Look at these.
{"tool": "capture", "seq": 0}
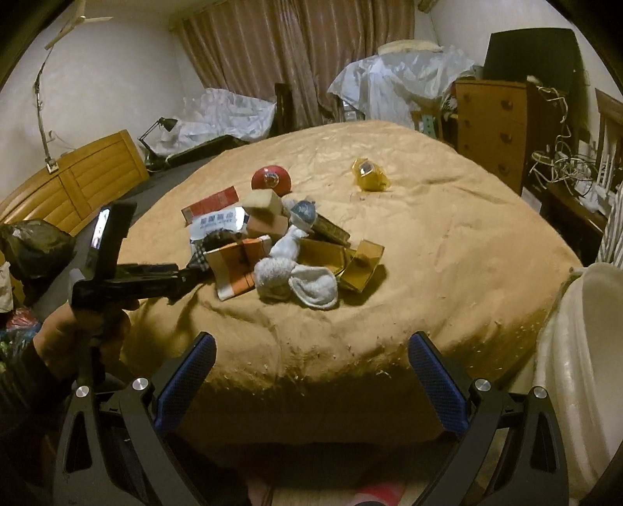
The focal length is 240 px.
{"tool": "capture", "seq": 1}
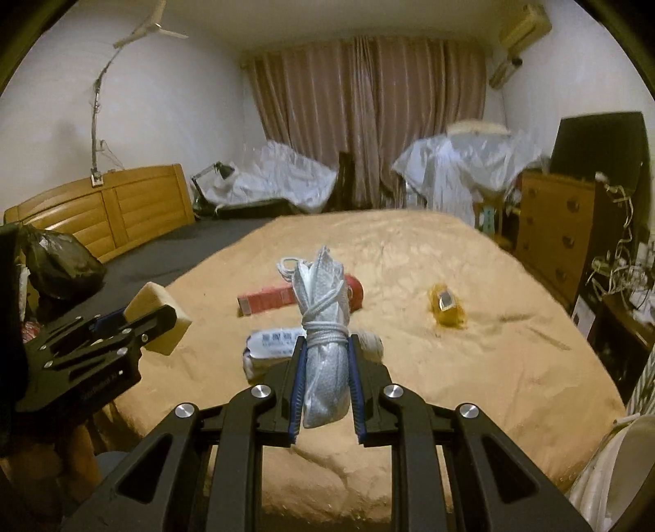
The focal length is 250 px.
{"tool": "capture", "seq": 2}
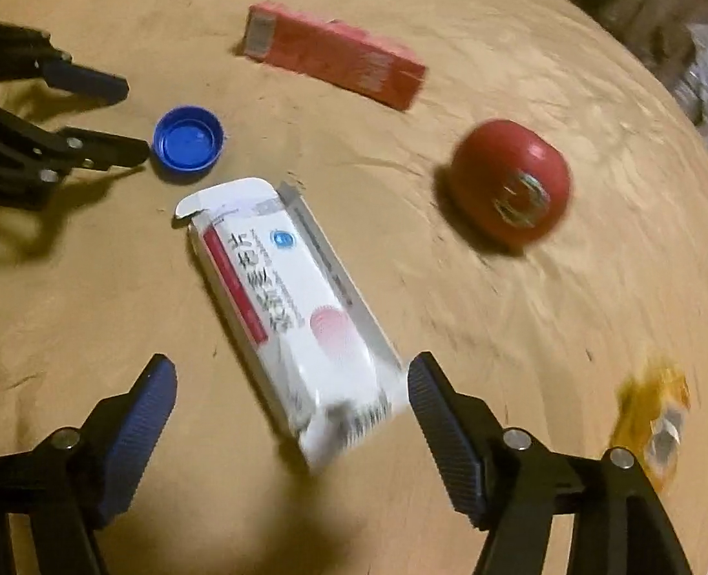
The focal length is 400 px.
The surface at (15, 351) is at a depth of 13.2 centimeters.
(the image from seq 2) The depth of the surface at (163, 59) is 22.4 centimeters.
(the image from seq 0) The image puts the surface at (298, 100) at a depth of 201.4 centimeters.
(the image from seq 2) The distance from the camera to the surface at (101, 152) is 15.5 centimeters.
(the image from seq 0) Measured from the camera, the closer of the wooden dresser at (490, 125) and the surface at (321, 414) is the surface at (321, 414).
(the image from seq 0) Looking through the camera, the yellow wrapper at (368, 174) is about 37.1 centimeters away.
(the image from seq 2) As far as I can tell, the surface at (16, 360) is 13.1 centimeters from the camera.
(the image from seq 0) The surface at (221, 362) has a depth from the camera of 21.3 centimeters.
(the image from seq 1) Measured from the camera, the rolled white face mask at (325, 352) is 10.5 centimeters away.
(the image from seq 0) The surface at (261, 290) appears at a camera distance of 23.2 centimeters.
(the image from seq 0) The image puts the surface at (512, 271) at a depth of 19.0 centimeters.
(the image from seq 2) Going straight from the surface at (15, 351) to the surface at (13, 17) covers 33.6 centimeters.
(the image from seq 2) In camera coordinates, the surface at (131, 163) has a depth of 17.8 centimeters.
